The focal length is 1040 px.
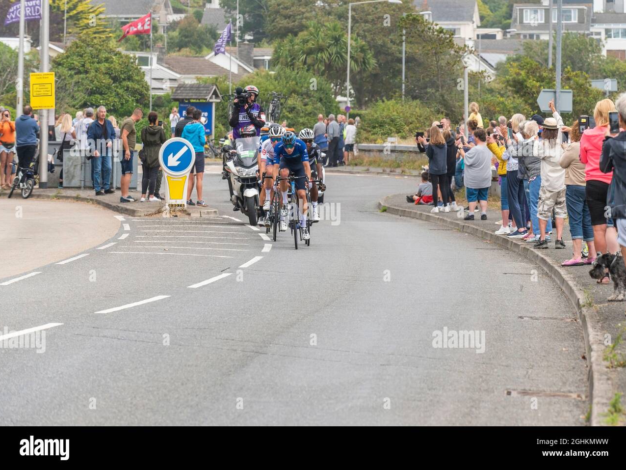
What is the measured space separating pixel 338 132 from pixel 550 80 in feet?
32.5

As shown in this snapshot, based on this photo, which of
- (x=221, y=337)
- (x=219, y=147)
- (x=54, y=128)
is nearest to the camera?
(x=221, y=337)

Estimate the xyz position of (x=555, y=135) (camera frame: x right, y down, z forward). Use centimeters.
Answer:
(337, -138, 1446)

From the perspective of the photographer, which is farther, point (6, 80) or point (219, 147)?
point (6, 80)

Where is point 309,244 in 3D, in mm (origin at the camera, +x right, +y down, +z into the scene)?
(-52, 160, 16953)

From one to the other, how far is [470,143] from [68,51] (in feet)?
188

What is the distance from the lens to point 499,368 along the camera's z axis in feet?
26.0

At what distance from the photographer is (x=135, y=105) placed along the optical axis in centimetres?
7170

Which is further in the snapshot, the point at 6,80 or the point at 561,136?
the point at 6,80

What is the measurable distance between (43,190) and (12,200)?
55.4 inches

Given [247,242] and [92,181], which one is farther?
[92,181]

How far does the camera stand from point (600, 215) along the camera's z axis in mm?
11458

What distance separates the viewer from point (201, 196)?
22.0m

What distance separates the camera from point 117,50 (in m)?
75.5

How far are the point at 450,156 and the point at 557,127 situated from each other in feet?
25.0

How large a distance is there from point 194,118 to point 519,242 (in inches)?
315

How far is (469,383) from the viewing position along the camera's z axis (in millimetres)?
7378

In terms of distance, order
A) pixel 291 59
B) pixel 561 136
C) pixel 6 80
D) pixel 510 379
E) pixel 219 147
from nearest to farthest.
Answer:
pixel 510 379 → pixel 561 136 → pixel 219 147 → pixel 6 80 → pixel 291 59

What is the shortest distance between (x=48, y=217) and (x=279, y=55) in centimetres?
5362

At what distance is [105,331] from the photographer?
9267mm

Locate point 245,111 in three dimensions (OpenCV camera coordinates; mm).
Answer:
(-1326, -2413, 20329)

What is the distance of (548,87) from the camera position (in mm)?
42803
